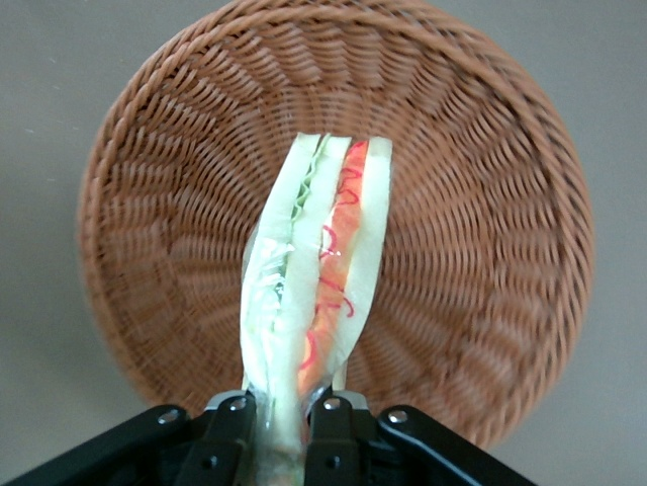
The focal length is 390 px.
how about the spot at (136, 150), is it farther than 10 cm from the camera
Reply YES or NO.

YES

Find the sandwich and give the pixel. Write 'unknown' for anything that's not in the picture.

(314, 285)

